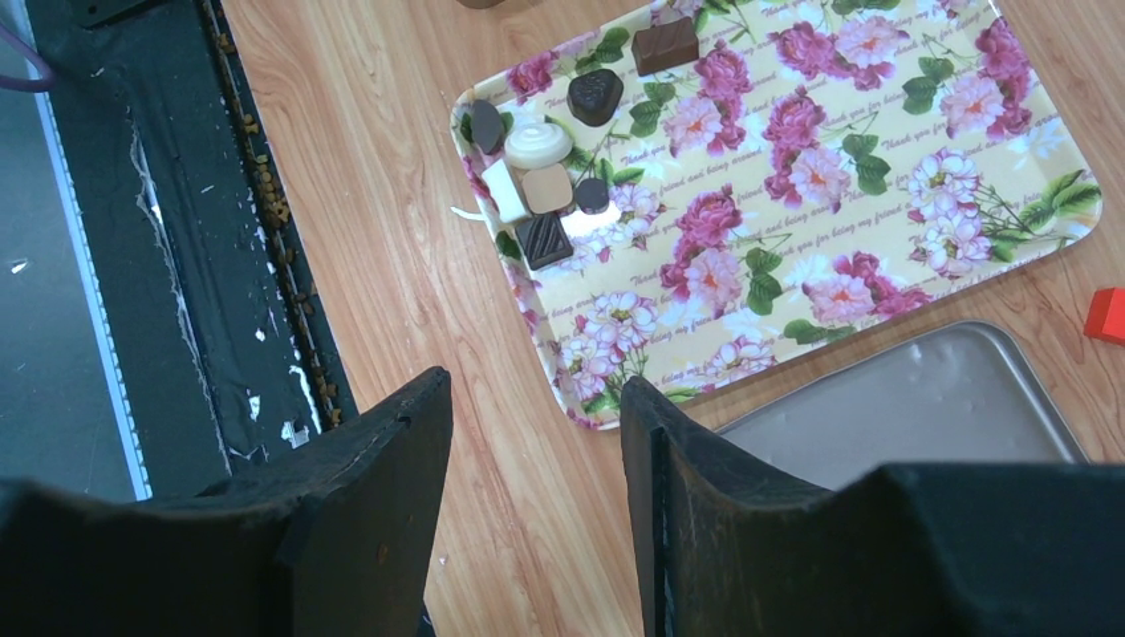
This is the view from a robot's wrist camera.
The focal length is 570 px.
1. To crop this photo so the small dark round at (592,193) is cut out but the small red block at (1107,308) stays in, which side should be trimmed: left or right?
left
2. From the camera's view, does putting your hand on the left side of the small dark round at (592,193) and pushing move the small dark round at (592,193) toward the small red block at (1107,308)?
yes
